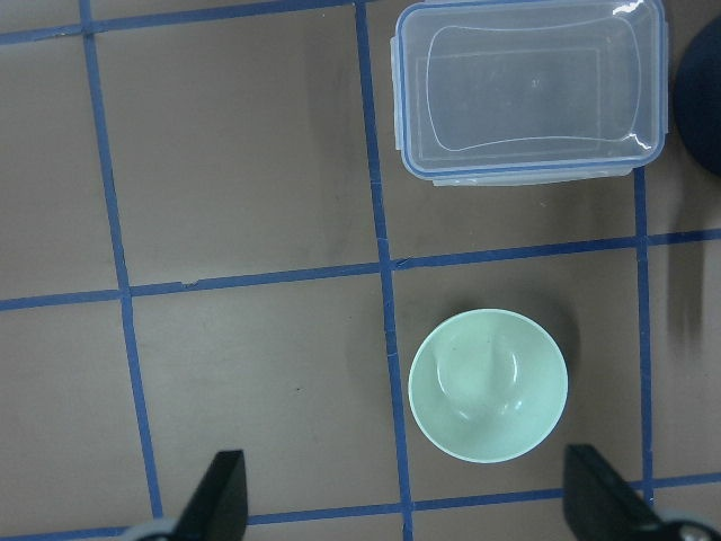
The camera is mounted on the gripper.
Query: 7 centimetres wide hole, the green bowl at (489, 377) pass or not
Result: no
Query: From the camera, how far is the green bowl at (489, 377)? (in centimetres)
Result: Its depth is about 49.6 centimetres.
